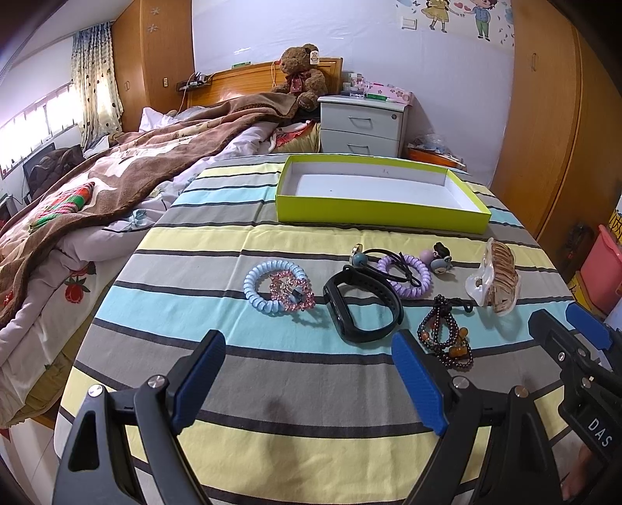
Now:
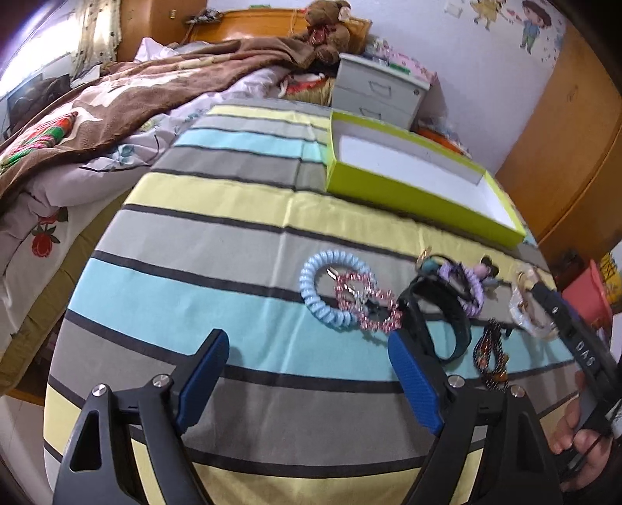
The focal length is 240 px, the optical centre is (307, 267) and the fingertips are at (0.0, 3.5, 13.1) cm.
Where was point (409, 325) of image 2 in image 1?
[331, 307]
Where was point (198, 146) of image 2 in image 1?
[188, 204]
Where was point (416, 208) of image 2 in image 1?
[363, 218]
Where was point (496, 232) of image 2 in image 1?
[457, 221]
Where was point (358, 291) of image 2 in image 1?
[285, 286]
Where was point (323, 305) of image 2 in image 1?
[257, 298]
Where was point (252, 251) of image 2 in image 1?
[216, 270]
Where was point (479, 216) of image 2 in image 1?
[434, 211]
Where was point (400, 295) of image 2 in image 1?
[324, 285]
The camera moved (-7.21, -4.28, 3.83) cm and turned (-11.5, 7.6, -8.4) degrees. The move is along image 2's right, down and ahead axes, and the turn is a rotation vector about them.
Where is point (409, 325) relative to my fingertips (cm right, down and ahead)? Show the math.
In image 1: (331, 307)
Lens distortion: too large to triangulate
Depth ≈ 13.8 cm
Right of the camera ≈ 6.4 cm
Down from the camera ≈ 3.7 cm
Offset = (right, down, depth) - fingertips = (6.4, 3.7, 13.8) - (0.0, 3.5, 13.1) = (6.4, 0.2, 0.7) cm
If I closed now, would that point be between the fingertips? no
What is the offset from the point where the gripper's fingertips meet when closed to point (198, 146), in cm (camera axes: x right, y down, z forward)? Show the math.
In image 1: (188, 204)
Lens distortion: large, but it has little effect on this depth
Corrected for the turn = (188, 204) rotated by (11.5, -7.6, 8.4) degrees = (149, 118)
Disparity in x = 149 - 198 = -49 px
Pixels from centre = 149 - 307 = -158 px
Depth = (focal length × move right - pixels from centre × move ahead) / disparity = (240 × (-7.21) - (-158) × 3.83) / (-49) = (-1730.4 - (-605.14)) / (-49) = -1125.26 / (-49) = 23.0 cm
Right of the camera ≈ -12.6 cm
Down from the camera ≈ -14.0 cm
Offset = (right, down, depth) - fingertips = (-12.6, -14.0, 23.0) - (0.0, 3.5, 13.1) = (-12.6, -17.5, 9.9) cm
If I closed now, would that point be between the fingertips? no
